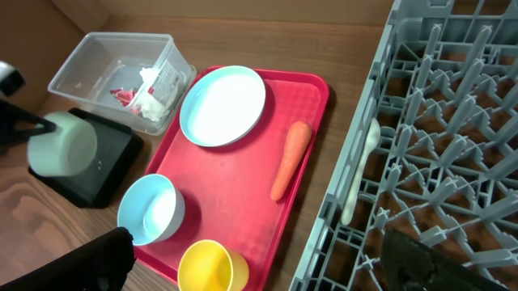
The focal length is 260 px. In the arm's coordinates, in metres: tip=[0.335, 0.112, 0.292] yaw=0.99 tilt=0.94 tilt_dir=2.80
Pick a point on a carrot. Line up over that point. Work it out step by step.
Carrot: pixel (299, 132)
Going straight down, the gripper lands at: (325, 268)
Error right in the picture ~ -0.016 m
Error up in the picture ~ 0.190 m
Picture right, in the arm's axes = (cos(yaw), sin(yaw)) = (cos(0.99), sin(0.99)) = (0.549, 0.836)
Picture up, in the arm's axes = (-sin(yaw), cos(yaw)) = (-0.836, 0.549)
Move = error right * picture right + error up * picture up = -0.016 * (0.549, 0.836) + 0.190 * (-0.836, 0.549) = (-0.168, 0.091) m
New position = tip + move = (0.335, 0.112) + (-0.168, 0.091) = (0.167, 0.203) m
Length of the move = sqrt((-0.168)**2 + 0.091**2) = 0.191 m
Already lined up (within 0.02 m)? 0.191 >= 0.02, so no
